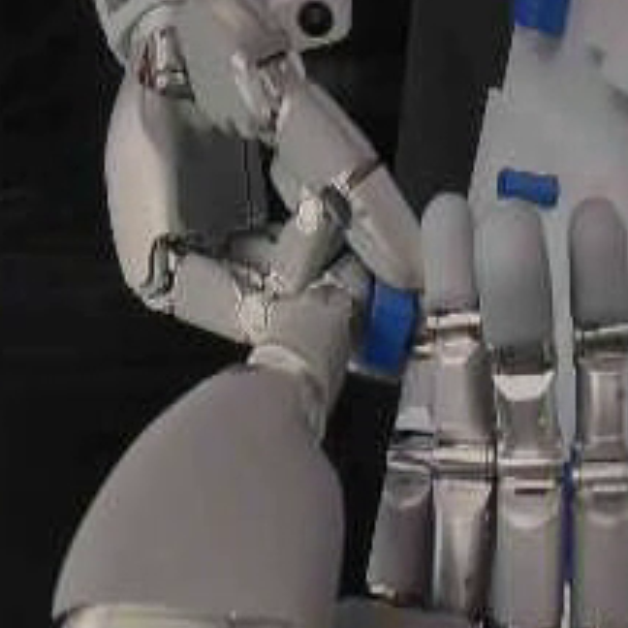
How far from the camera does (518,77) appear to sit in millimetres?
262

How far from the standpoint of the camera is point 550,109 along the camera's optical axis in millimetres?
225

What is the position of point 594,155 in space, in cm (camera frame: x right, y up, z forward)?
(15.5, 7.7, 18.6)

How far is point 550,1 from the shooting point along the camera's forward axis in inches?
7.54

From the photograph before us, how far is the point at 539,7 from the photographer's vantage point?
19.4cm

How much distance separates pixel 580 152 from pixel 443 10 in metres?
0.322

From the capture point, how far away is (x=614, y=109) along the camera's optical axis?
0.546ft

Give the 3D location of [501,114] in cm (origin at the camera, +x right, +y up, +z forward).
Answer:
(14.3, 13.0, 28.1)

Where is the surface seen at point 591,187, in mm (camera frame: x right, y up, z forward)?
(152, 61, 187)

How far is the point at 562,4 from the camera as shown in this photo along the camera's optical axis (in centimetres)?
19.2

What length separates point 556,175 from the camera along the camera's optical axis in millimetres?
214

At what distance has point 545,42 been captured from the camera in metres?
0.227

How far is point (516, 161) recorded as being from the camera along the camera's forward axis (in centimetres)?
26.0
